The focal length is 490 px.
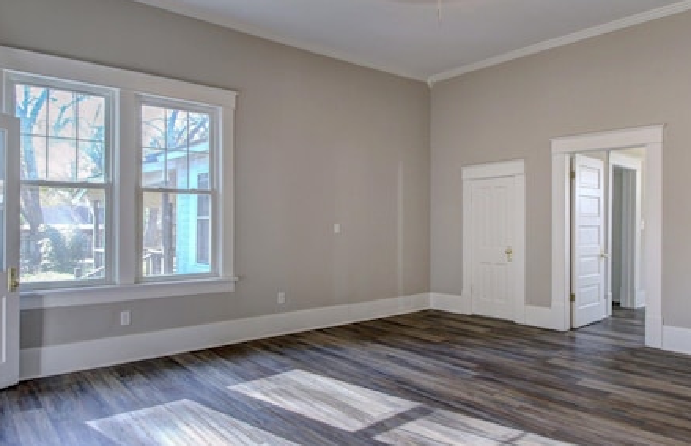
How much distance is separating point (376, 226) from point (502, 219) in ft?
5.29

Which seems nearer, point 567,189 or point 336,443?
point 336,443

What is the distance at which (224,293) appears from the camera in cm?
496

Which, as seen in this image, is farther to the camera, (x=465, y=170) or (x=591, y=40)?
(x=465, y=170)

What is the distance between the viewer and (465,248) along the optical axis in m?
6.63

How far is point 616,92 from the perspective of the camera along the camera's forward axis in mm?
5084

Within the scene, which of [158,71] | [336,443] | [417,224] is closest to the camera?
[336,443]

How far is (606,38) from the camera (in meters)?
5.13

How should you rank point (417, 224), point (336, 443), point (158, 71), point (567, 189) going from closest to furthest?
point (336, 443) → point (158, 71) → point (567, 189) → point (417, 224)

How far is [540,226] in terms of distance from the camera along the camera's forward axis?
19.0 feet

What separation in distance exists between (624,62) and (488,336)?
321 cm

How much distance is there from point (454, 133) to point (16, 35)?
500cm

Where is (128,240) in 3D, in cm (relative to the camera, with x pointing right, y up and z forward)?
(-195, -16, 437)

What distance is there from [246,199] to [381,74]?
264cm

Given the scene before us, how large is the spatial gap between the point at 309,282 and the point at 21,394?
293 centimetres

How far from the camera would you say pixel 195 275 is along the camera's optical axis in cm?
485

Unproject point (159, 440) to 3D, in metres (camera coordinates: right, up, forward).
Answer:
(-1.08, -1.27, 2.84)

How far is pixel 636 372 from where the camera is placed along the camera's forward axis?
408cm

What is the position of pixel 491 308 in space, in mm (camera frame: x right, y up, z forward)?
(1909, -1108, 6320)

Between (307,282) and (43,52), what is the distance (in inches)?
132

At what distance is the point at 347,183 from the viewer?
238 inches

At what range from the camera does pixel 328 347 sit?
4894 mm

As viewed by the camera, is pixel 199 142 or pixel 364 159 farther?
pixel 364 159
